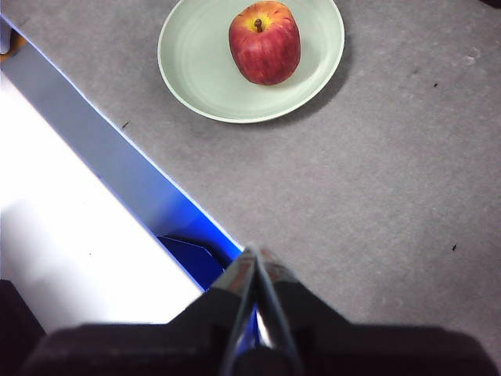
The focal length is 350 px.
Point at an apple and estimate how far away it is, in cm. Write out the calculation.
Position in the image: (264, 46)
Endpoints: (231, 54), (298, 32)
Span in pixels = √((298 - 231)² + (54 - 32)²) = 71 px
Real span ≈ 6.6 cm
Depth = focal length × real span / span in pixels = 350 × 6.6 / 71 = 32.5 cm
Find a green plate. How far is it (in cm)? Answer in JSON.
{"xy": [200, 74], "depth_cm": 39.7}
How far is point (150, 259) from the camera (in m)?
0.335
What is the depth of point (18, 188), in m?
0.384
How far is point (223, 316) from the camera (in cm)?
8.1
